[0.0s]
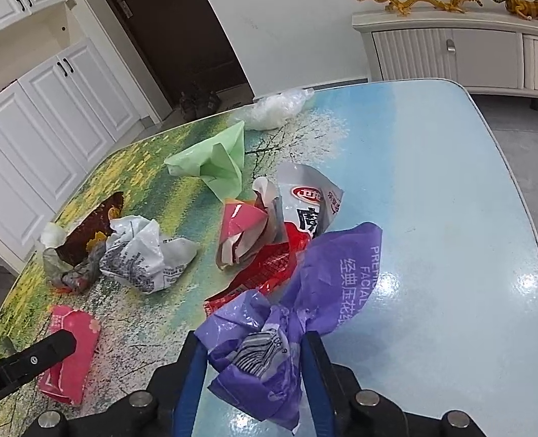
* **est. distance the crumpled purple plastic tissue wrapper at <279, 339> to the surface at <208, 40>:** 226 centimeters
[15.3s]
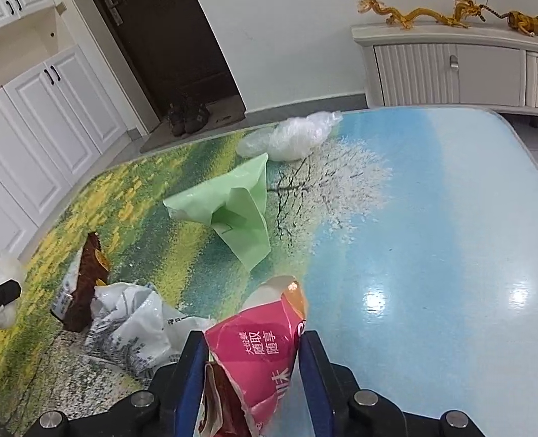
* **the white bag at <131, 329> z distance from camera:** 14 centimeters
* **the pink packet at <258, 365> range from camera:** 10 centimeters
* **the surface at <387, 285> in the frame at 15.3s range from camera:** 16 centimeters
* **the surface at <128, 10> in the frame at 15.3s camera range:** 170 centimeters
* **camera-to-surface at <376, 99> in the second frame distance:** 101 centimeters
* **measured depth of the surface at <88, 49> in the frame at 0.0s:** 176 centimeters
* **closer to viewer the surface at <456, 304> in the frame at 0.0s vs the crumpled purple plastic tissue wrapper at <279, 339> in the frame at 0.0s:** the crumpled purple plastic tissue wrapper at <279, 339> in the frame at 0.0s
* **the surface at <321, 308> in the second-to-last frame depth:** 12 centimeters
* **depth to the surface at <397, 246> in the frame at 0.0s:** 17 centimeters
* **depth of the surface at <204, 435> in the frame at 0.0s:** 13 centimeters
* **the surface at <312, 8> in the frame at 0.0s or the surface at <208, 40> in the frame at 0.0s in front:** the surface at <312, 8> in the frame at 0.0s
